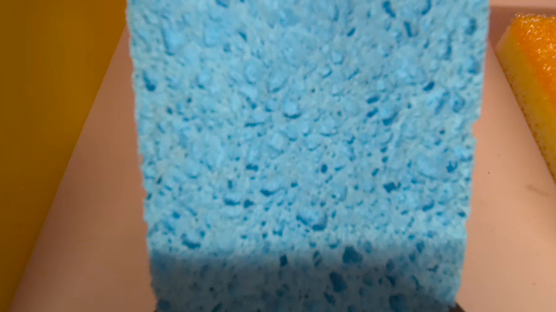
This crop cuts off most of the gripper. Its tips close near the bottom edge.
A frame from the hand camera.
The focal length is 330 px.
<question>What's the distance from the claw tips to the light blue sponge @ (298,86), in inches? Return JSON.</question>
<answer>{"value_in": 2.6}</answer>
